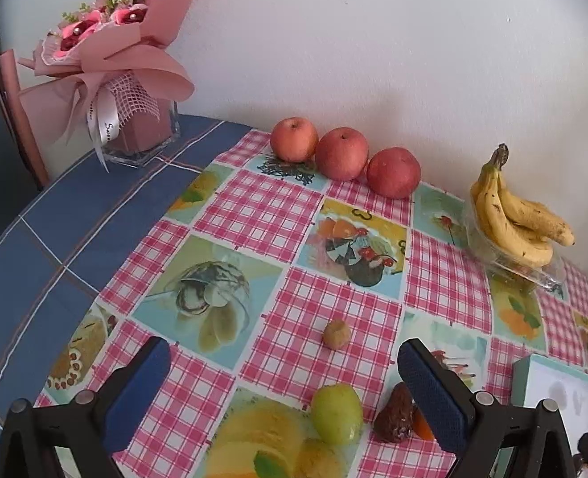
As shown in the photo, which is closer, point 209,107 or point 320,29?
point 320,29

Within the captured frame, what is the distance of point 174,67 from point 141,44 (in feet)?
0.276

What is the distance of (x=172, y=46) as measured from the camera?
1.328 feet

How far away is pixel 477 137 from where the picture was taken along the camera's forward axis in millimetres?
338

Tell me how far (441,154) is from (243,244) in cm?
34.0

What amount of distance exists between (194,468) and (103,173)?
43.4 centimetres

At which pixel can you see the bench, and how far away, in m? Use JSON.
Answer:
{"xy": [290, 221], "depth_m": 0.318}

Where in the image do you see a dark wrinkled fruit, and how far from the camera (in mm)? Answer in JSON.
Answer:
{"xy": [395, 412], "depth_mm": 170}

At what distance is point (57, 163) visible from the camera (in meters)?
0.402

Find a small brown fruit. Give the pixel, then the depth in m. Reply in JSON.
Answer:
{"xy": [337, 333], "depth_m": 0.218}

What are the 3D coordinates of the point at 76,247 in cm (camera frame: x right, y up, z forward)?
(-27.5, -0.5, 26.6)

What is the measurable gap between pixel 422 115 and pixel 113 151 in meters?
0.502

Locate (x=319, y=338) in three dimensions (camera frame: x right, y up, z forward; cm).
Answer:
(2.4, -8.9, 23.5)

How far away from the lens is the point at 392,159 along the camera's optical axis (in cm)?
34.4

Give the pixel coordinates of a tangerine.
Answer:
(421, 427)

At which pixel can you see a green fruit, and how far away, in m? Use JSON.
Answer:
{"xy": [337, 412], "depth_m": 0.164}

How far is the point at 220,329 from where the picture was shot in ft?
0.755

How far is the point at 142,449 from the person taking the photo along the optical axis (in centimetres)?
14.7

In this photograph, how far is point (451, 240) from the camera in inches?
13.45

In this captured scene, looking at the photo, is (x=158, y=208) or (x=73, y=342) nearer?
(x=73, y=342)

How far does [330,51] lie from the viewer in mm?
347

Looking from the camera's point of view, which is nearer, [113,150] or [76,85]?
[76,85]
